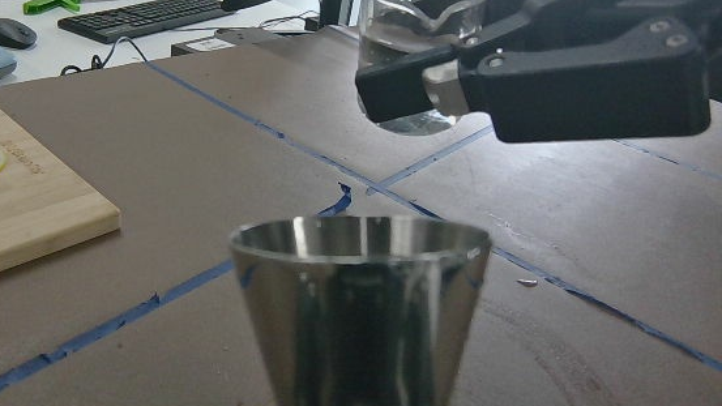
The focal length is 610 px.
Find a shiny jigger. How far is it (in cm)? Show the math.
Position in the image: (361, 304)
Edges: (253, 326), (468, 326)
Apparent size = 468 − 253 = 215 px
Actual size ≈ 4.4 cm
Distance from the camera = focal length × actual size ÷ apparent size = 610 × 4.4 ÷ 215 = 12.5 cm
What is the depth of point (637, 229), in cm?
61.1
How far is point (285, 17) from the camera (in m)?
1.54
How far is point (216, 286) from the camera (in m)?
0.44
